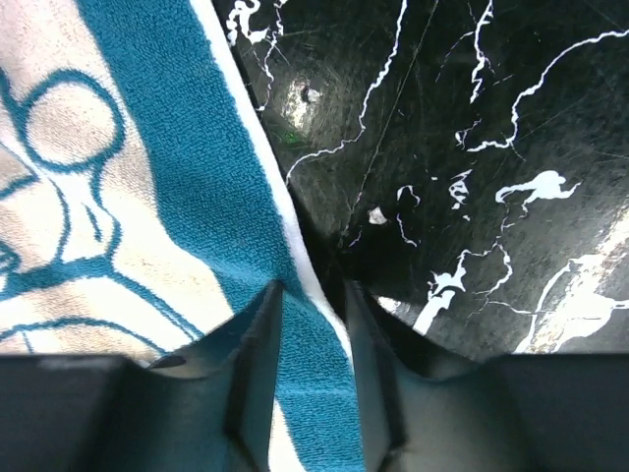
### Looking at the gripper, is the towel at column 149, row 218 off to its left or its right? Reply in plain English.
To reach the towel at column 149, row 218, the hand has to go left.

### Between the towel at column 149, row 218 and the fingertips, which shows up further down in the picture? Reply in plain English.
In the picture, the fingertips appear further down.

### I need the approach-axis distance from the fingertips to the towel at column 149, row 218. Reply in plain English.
Projected onto the approach axis, the distance from the fingertips to the towel at column 149, row 218 comes to 0.036 m.

